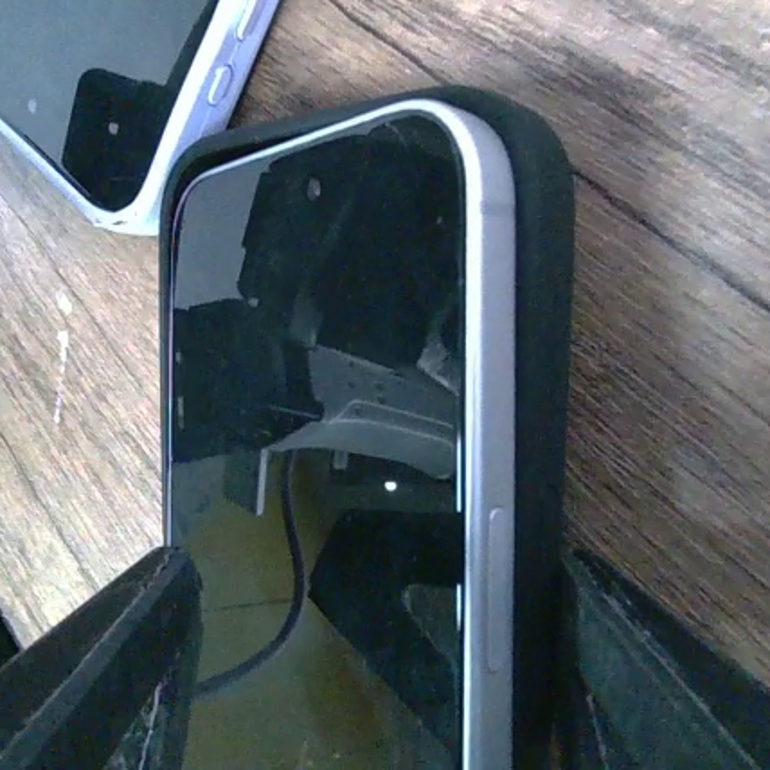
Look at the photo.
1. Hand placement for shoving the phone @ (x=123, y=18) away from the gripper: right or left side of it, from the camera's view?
Right
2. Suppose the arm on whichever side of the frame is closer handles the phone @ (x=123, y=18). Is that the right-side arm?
No
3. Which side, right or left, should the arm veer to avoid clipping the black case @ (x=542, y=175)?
Left
